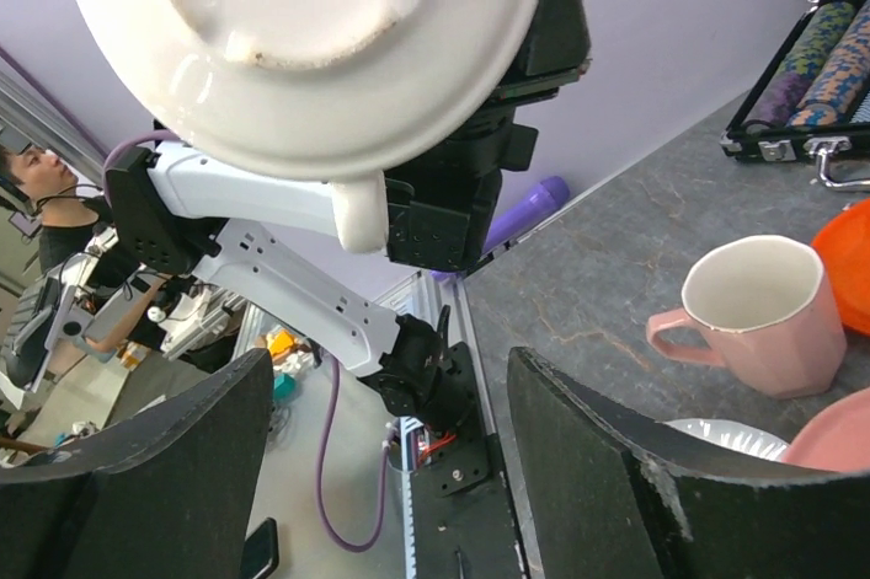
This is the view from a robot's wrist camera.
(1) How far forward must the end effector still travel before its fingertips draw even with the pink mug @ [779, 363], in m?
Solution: 0.109m along the approach axis.
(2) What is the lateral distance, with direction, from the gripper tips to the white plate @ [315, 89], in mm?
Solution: My estimate is 16mm left.
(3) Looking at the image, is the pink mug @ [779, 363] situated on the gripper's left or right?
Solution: That's right.
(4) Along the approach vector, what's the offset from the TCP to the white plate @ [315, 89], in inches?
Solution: 1.1in ahead.
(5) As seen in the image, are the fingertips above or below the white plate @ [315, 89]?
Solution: In the image, the fingertips are below the white plate @ [315, 89].
